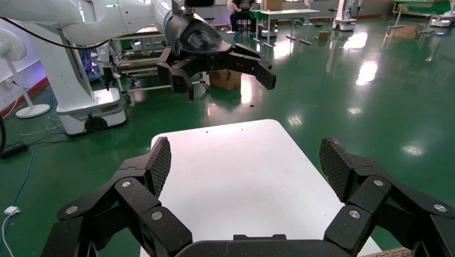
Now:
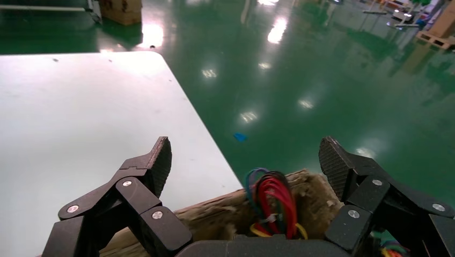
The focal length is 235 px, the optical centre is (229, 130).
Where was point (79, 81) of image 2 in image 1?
[225, 146]
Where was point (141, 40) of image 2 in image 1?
[240, 101]
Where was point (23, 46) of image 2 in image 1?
[160, 114]
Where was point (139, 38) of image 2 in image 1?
[239, 99]
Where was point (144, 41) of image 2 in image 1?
[242, 101]
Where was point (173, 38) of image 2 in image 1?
[268, 97]
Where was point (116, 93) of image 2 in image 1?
[252, 155]
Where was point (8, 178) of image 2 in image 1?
[198, 218]
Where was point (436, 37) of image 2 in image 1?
out of view
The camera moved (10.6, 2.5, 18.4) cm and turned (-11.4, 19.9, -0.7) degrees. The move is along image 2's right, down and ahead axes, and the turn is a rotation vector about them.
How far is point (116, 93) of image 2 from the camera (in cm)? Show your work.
In image 1: (252, 155)
Lens distortion: small
With the camera's turn undone = (252, 155) rotated by (11.4, -19.9, 0.7) degrees = (169, 107)
Shift in x = 169 − 116 = 53 px
Pixels from centre = 169 − 229 = -60 px
Depth = (focal length × move right − pixels from centre × move ahead) ÷ shift = (235 × 10.6 − (-60) × 18.4) ÷ 53 = (2491 − (-1104)) ÷ 53 = 3595 ÷ 53 = 67.8 cm
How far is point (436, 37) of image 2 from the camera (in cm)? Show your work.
In image 1: out of view, so can't triangulate
Depth by eye ≈ 413.4 cm
